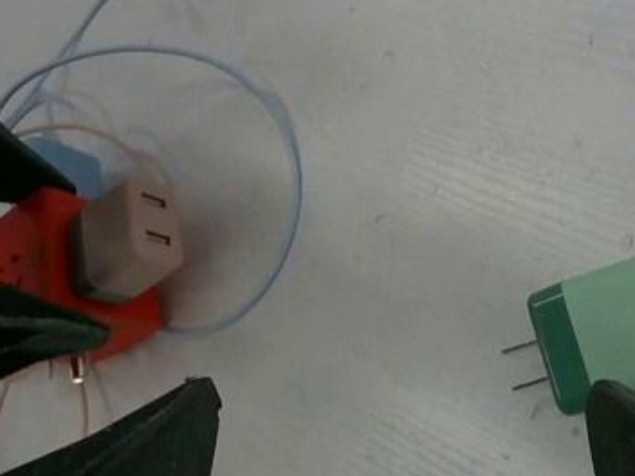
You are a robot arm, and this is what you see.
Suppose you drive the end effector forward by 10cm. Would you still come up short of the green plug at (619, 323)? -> nope
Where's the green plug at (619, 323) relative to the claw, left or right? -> right
